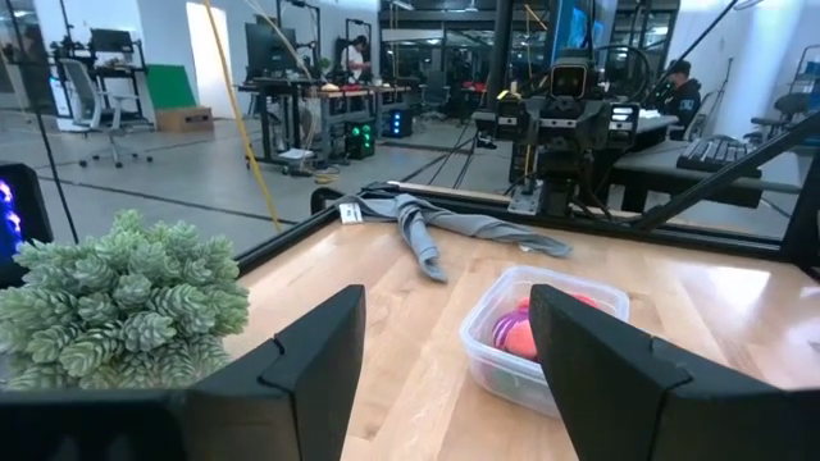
Is the purple-striped ball less than 50cm away from the gripper tips or not? Return a boolean.
True

